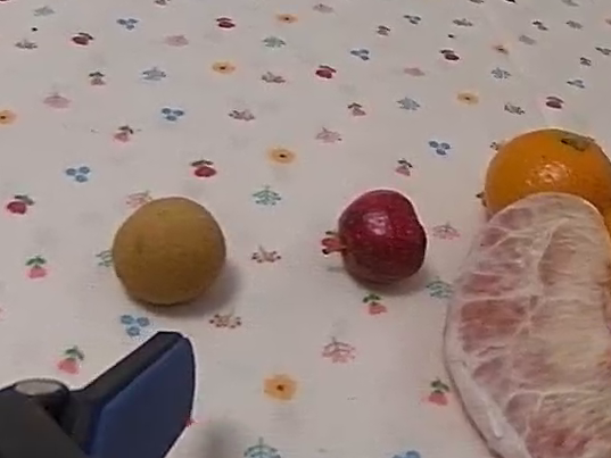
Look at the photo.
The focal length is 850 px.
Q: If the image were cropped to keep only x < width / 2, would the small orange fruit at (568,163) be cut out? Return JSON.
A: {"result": "yes"}
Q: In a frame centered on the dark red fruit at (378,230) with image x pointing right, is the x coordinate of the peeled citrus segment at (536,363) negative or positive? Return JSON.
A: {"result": "positive"}
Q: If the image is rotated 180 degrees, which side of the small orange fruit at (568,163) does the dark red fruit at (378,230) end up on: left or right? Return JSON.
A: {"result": "right"}
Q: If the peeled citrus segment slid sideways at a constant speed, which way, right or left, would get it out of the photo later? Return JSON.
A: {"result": "left"}
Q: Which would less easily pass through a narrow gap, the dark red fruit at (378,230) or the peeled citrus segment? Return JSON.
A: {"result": "the peeled citrus segment"}
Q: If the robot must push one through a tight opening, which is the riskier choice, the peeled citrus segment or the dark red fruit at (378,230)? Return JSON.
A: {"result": "the peeled citrus segment"}
